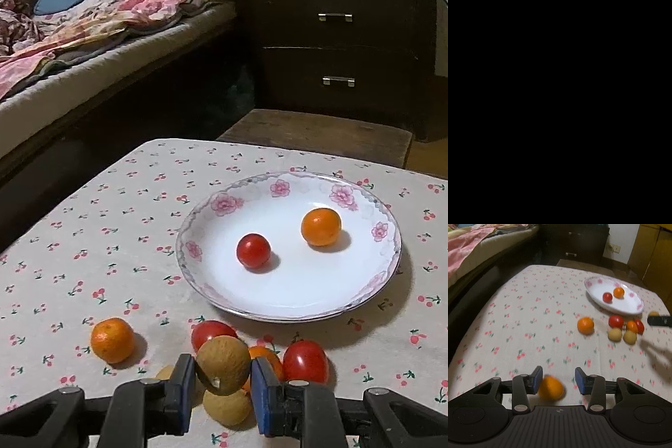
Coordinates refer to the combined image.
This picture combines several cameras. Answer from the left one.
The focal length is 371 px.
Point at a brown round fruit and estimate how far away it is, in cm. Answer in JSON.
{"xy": [222, 364], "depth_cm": 14.0}
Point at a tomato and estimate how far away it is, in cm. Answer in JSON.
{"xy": [254, 251], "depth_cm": 30.3}
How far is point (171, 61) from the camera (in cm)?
70.1
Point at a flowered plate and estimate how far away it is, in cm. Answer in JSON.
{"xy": [383, 251], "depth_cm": 28.1}
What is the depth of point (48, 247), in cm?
39.5
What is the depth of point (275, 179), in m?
0.366
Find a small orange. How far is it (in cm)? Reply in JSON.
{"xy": [321, 226], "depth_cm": 30.5}
